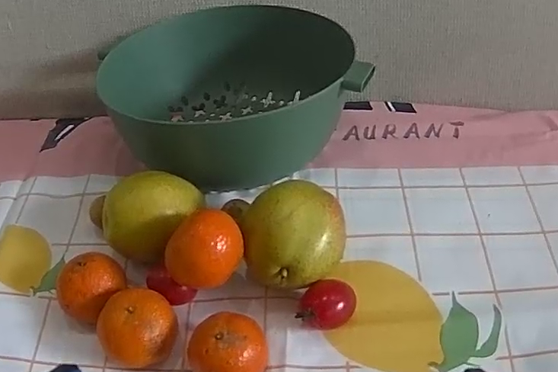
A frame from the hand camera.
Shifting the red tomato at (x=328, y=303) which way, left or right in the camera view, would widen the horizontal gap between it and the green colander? Right.
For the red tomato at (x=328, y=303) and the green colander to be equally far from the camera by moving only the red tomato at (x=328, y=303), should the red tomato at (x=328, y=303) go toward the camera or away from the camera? Away from the camera.
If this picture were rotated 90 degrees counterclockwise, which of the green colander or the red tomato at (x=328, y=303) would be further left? The green colander.
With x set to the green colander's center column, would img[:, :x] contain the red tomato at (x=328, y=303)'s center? No.
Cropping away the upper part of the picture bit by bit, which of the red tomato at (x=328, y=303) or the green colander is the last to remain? The red tomato.
